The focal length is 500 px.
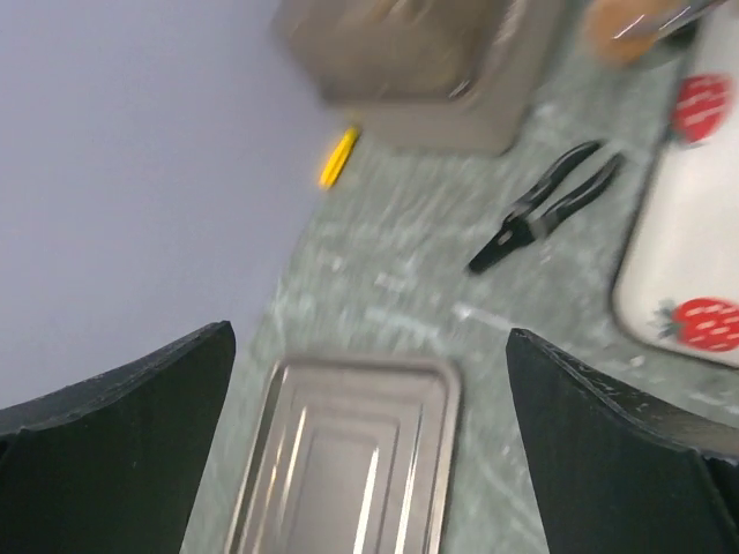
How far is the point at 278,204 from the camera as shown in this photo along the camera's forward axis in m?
0.655

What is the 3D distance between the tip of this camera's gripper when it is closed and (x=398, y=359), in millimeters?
358

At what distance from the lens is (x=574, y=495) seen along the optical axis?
0.310 ft

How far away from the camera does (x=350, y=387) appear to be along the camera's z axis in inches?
20.93

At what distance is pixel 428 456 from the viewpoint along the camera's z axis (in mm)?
449

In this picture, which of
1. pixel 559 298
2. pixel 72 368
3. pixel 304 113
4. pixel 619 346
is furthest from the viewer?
pixel 304 113

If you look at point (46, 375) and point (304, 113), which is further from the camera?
point (304, 113)

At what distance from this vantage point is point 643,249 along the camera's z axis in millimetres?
402

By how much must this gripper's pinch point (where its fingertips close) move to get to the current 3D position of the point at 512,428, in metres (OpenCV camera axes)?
(0.121, 0.110, 0.266)

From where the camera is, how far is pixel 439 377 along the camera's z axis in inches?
18.54

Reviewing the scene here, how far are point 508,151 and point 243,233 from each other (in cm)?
33.3

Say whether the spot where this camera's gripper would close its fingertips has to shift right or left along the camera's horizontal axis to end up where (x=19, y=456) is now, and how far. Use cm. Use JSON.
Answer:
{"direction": "left", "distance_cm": 4.6}

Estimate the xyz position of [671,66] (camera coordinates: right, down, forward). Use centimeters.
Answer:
(28.3, -19.8, 45.3)

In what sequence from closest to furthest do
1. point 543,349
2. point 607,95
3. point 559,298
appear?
1. point 543,349
2. point 559,298
3. point 607,95

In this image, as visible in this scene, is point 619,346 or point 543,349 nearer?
point 543,349

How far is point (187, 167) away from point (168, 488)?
50.6 centimetres

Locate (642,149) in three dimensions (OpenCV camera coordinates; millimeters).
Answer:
(247, -116, 440)

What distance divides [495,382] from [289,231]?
359mm

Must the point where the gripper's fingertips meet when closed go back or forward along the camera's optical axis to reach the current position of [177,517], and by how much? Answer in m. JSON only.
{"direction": "back", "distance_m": 0.034}

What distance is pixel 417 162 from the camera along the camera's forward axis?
0.605 m

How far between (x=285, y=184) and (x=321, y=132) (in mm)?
88

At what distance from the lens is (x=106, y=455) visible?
0.283 feet

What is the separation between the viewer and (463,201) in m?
0.540

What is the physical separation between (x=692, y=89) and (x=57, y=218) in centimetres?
59.8

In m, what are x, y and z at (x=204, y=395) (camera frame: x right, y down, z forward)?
(-0.043, 0.031, 0.131)

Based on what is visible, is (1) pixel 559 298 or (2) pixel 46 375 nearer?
(1) pixel 559 298

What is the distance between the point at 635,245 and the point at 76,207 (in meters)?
0.519
